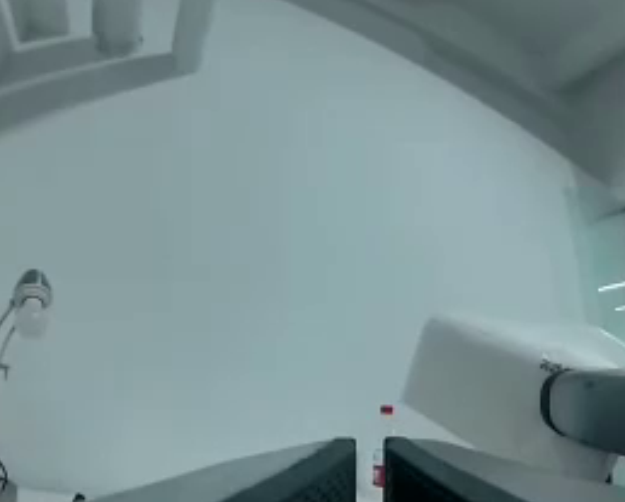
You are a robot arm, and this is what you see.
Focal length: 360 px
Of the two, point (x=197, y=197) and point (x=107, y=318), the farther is point (x=197, y=197).
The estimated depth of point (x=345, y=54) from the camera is fifty-four inches.
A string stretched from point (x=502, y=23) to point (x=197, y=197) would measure one hundred three inches.
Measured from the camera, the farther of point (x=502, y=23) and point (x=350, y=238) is point (x=502, y=23).
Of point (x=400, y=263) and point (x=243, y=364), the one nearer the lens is point (x=243, y=364).
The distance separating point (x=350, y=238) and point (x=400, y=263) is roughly eight inches.
